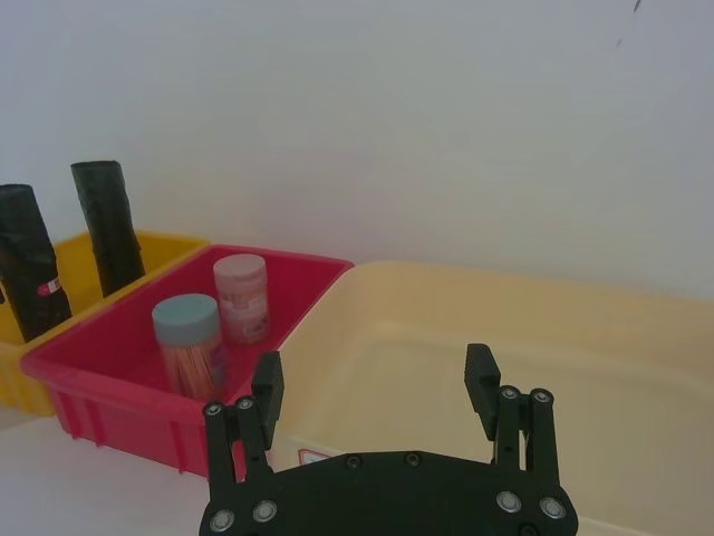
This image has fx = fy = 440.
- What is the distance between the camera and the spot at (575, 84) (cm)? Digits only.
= 37.7
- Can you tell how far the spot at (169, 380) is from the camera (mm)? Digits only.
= 354
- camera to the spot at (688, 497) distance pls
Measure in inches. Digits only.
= 11.3
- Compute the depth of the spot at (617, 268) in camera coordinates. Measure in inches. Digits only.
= 16.9
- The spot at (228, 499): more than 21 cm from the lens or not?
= no
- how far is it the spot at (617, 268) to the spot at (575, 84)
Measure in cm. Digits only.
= 18.1
